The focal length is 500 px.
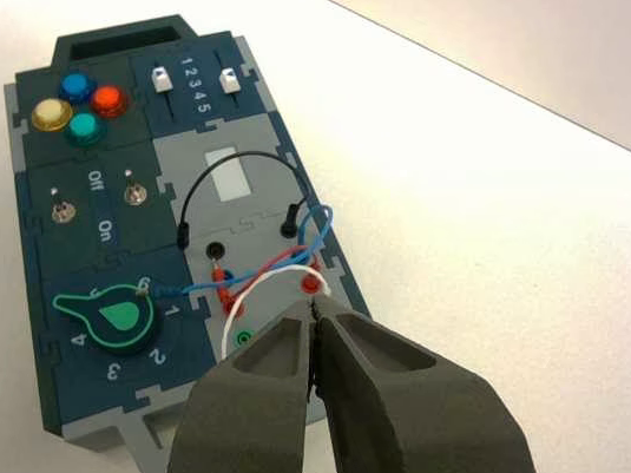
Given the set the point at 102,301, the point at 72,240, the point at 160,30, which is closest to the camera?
the point at 102,301

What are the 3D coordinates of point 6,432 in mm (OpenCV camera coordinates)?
(-233, 148, 365)

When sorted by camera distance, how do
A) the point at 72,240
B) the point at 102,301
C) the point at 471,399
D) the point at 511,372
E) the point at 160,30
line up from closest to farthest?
the point at 471,399 → the point at 102,301 → the point at 72,240 → the point at 511,372 → the point at 160,30

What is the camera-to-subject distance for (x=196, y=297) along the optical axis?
0.340 m

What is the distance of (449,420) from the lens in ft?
0.244

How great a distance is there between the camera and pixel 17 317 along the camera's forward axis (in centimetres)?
40.5

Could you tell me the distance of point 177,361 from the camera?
12.55 inches

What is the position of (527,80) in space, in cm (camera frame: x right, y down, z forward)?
(24.6, -18.2, 59.3)

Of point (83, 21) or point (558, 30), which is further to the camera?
point (558, 30)

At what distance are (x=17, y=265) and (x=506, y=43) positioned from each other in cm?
59.6

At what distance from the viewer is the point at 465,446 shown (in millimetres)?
72

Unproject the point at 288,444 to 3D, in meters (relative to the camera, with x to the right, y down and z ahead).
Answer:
(-0.004, 0.029, 0.070)

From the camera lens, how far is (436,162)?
527mm

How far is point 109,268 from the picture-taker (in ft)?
1.126

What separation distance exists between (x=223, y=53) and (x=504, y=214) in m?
0.310

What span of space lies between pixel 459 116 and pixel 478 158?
0.059 m

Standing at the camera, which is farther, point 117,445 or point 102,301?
point 117,445

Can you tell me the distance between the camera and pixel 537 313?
457 mm

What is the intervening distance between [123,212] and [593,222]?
1.446ft

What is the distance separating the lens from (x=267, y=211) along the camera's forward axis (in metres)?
0.378

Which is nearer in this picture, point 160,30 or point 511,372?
point 511,372

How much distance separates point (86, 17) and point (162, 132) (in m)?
0.296

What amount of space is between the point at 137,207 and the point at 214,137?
0.282 ft
